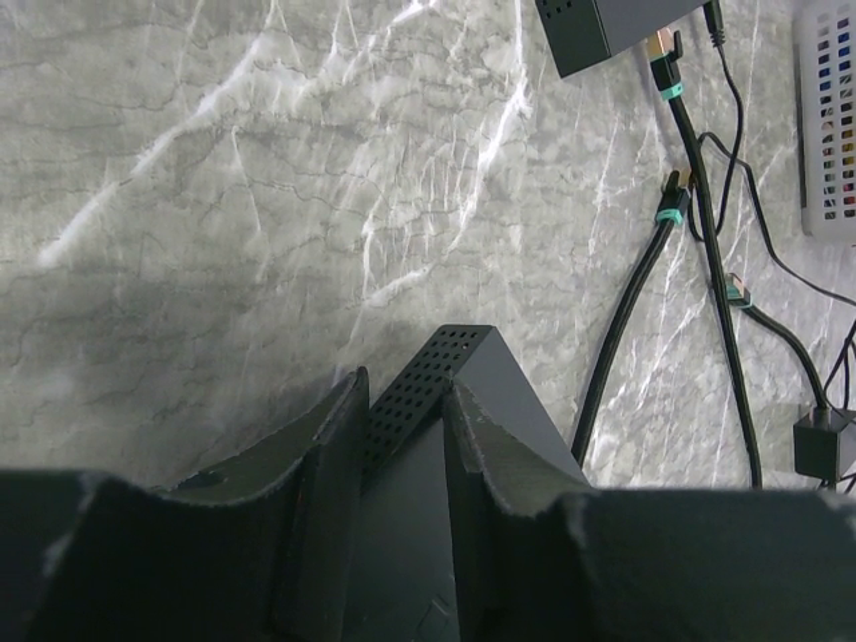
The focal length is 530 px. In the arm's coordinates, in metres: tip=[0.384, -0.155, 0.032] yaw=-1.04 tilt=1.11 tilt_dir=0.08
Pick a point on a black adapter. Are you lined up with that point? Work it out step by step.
Black adapter: pixel (824, 434)
Spot straight below the gripper: (365, 383)
Gap right in the picture ≈ 0.431 m
Gap up in the picture ≈ -0.052 m
Picture right, in the arm's axes = (cos(yaw), sin(yaw)) = (cos(-1.04), sin(-1.04)) = (0.506, -0.862)
Picture up, in the arm's axes = (-sin(yaw), cos(yaw)) = (0.862, 0.506)
Move = gap right × picture right + gap up × picture up = 0.431 × (0.506, -0.862) + (-0.052) × (0.862, 0.506) = (0.173, -0.398) m
Goal = tip + move = (0.384, -0.155) + (0.173, -0.398) = (0.557, -0.553) m
Length of the move = √(0.173² + (-0.398)²) = 0.434 m
Lined up (within 0.02 m)? 0.434 ≥ 0.02, so no
